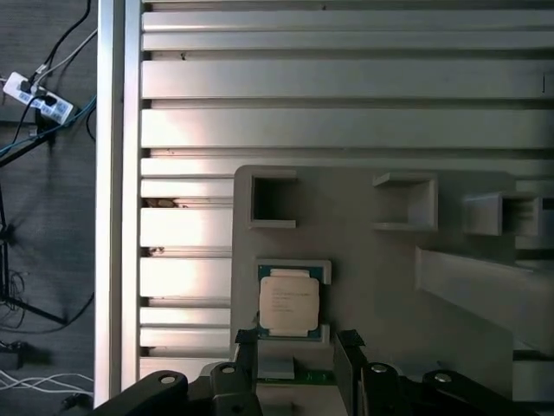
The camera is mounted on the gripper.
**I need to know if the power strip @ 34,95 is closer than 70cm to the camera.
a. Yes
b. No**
b

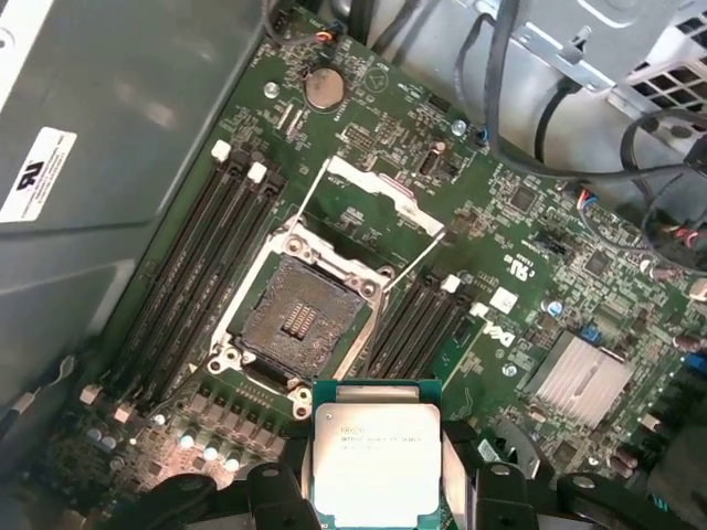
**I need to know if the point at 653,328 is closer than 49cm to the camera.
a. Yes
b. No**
a

